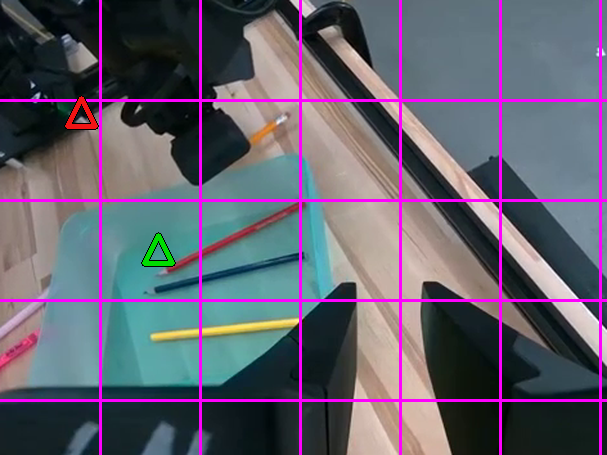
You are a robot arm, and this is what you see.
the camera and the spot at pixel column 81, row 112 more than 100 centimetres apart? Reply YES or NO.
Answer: NO
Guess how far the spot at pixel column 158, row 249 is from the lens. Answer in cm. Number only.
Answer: 47.8
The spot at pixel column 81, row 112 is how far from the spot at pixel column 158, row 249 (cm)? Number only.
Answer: 27.8
